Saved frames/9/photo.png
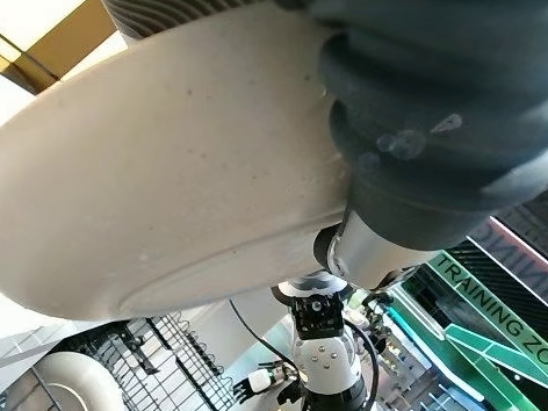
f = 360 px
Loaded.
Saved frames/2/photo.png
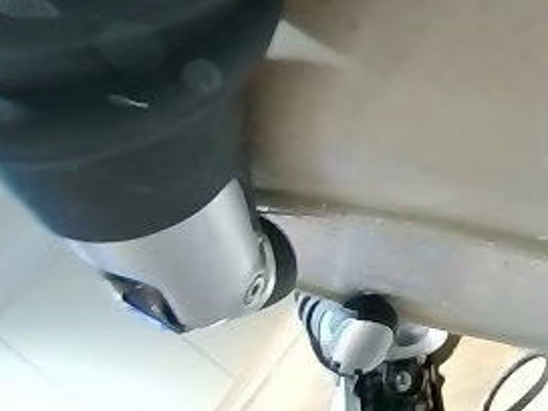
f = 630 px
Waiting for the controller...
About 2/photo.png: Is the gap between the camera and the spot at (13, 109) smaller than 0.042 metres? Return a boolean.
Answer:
False
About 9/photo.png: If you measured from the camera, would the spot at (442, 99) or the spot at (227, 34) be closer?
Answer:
spot at (442, 99)
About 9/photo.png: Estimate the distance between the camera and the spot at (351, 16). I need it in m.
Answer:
0.066
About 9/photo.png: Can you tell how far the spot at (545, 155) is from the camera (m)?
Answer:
0.092
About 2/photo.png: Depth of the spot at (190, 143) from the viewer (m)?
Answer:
0.089
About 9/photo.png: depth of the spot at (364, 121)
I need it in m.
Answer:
0.080
